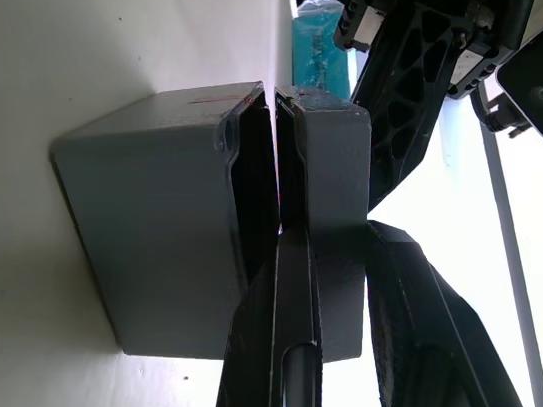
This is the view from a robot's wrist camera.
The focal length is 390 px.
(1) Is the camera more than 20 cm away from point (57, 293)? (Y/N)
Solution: N
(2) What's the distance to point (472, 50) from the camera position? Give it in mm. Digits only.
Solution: 136
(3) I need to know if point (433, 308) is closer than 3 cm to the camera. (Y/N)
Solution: N
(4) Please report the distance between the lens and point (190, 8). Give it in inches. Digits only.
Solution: 8.1
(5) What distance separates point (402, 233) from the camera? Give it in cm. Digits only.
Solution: 8.7
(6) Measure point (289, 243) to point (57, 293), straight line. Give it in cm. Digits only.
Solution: 5.6
